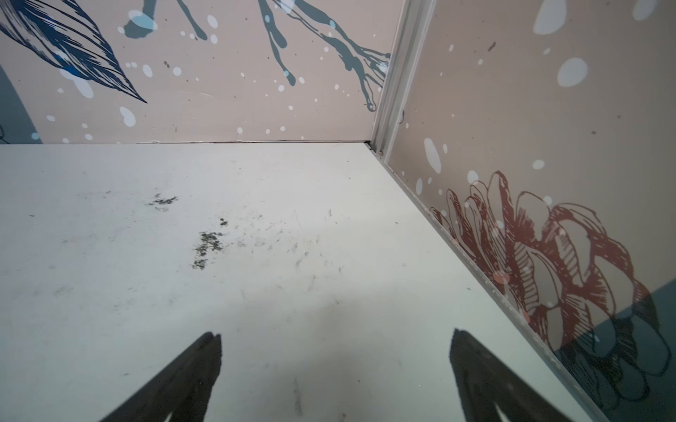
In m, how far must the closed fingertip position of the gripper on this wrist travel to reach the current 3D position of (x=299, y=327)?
0.12

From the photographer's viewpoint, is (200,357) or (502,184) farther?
(502,184)

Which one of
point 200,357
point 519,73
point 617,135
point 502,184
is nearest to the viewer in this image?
point 200,357

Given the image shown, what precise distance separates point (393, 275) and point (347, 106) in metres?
0.35

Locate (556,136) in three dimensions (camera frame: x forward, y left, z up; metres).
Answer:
(0.242, -0.224, 0.068)

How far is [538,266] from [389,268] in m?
0.17

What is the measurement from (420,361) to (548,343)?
0.19 m

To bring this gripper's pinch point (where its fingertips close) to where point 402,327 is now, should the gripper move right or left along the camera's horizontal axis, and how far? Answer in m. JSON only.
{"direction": "right", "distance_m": 0.061}

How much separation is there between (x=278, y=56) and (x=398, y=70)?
8.60 inches

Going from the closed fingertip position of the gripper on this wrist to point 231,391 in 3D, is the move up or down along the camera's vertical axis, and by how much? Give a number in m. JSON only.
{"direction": "down", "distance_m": 0.070}

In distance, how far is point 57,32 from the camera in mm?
304

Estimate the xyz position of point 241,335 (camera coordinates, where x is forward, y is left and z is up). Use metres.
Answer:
(0.191, 0.077, -0.097)

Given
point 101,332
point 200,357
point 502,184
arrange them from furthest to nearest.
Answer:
point 502,184, point 101,332, point 200,357

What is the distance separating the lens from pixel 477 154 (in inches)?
12.97

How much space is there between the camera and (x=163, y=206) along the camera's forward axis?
27.9 cm

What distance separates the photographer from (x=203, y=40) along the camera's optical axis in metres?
0.36

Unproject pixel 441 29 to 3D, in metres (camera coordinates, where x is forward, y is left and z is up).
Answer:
(0.368, -0.162, 0.258)

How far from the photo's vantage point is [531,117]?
0.26 meters

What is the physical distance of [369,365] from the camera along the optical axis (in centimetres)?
19.1

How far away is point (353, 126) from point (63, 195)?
449mm

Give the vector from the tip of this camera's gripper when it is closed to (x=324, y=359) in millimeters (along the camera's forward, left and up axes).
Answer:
(94, 9, -63)

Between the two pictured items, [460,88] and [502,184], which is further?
[460,88]

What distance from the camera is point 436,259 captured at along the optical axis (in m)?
0.29

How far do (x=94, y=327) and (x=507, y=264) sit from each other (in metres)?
0.42

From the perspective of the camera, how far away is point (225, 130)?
0.44m

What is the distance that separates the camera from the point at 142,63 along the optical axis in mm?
348

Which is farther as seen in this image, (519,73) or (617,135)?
(519,73)
